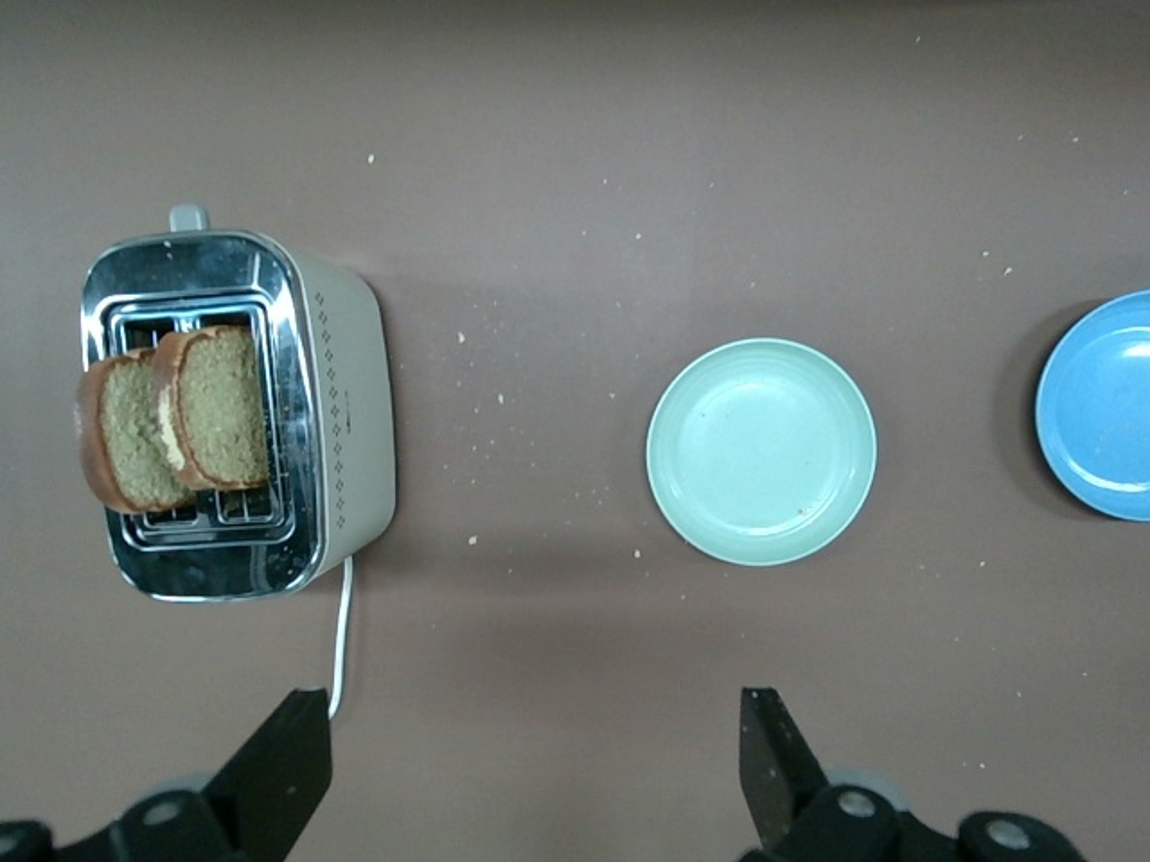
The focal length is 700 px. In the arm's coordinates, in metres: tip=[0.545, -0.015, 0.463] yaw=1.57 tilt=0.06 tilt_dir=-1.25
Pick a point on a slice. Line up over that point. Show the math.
Slice: at (209, 403)
Spot straight below the gripper: (599, 451)
Gap right in the picture ≈ -0.239 m
Gap up in the picture ≈ 0.058 m
Picture right, in the arm's axes = (cos(yaw), sin(yaw)) = (cos(1.57), sin(1.57)) = (0.001, 1.000)
Picture up, in the arm's axes = (-sin(yaw), cos(yaw)) = (-1.000, 0.001)
Move = gap right * picture right + gap up * picture up = -0.239 * (0.001, 1.000) + 0.058 * (-1.000, 0.001) = (-0.058, -0.239) m
Target = tip + move = (0.545, -0.015) + (-0.058, -0.239) = (0.487, -0.254) m
Distance to move = sqrt((-0.058)^2 + (-0.239)^2) = 0.246 m
Lined up before moving (within 0.02 m)? 0.246 >= 0.02, so no
